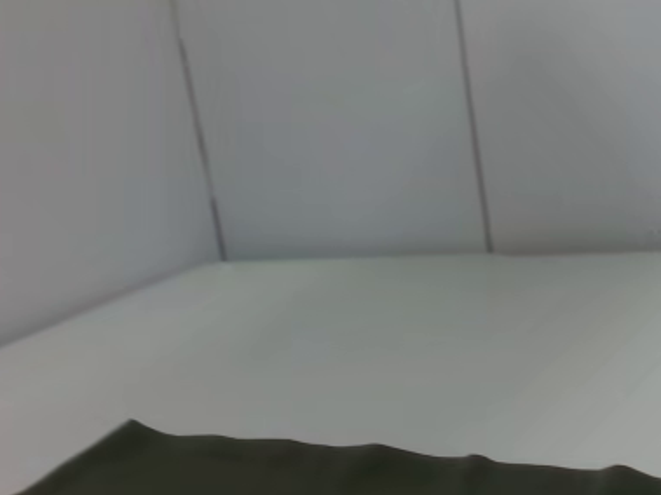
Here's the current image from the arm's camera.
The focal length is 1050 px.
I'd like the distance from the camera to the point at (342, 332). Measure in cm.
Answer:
Estimated at 91.4cm.
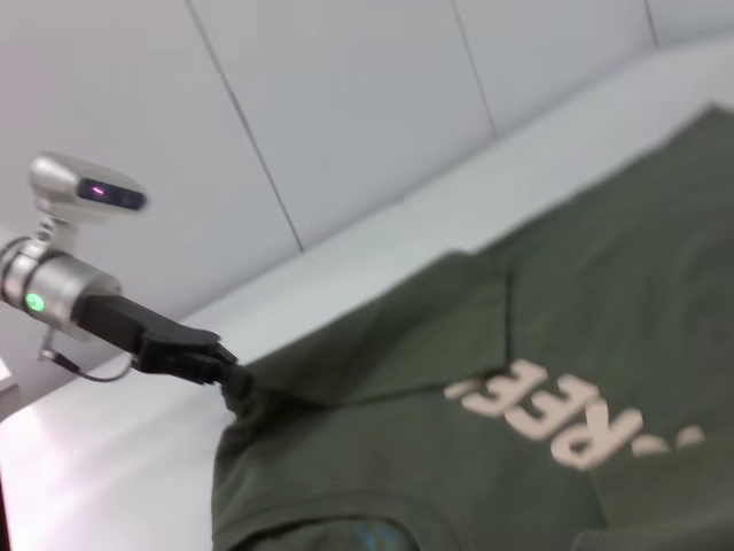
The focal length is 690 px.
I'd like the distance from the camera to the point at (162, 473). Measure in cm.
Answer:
Estimated at 54.6cm.
